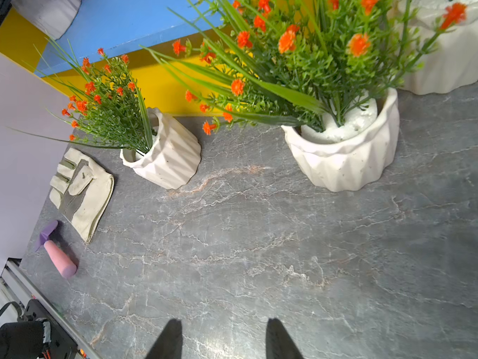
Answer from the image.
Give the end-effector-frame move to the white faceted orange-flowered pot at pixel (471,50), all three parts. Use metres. 0.186 metres right / 0.102 metres up / 0.144 metres forward
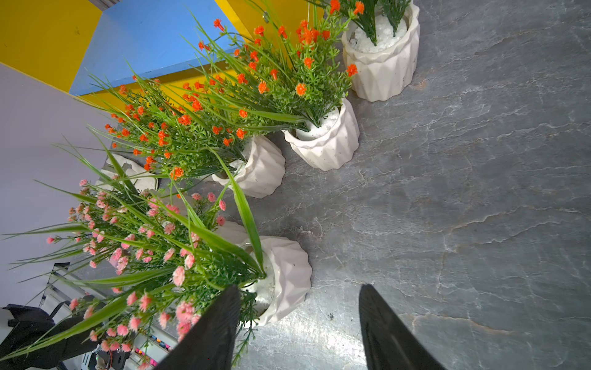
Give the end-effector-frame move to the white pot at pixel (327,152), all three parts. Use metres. 0.035 metres right / 0.004 metres up / 0.176 metres forward
